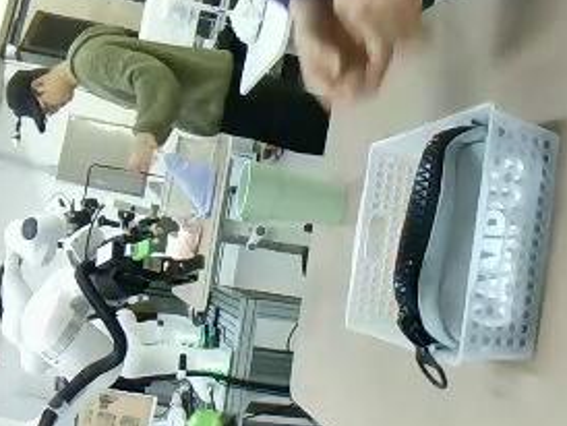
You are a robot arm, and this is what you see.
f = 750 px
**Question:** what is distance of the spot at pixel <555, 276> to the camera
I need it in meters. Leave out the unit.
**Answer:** 0.652

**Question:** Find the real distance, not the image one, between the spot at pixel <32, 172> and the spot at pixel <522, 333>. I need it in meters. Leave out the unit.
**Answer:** 5.531

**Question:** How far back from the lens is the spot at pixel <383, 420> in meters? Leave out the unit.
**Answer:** 1.029

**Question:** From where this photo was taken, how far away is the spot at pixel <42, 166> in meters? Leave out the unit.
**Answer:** 5.669

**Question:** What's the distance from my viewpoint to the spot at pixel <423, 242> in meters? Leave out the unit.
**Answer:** 0.666

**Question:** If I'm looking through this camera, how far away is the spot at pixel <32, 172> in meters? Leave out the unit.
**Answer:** 5.670

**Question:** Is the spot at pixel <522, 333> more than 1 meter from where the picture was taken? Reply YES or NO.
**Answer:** NO

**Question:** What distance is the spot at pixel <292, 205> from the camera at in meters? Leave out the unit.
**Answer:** 1.180

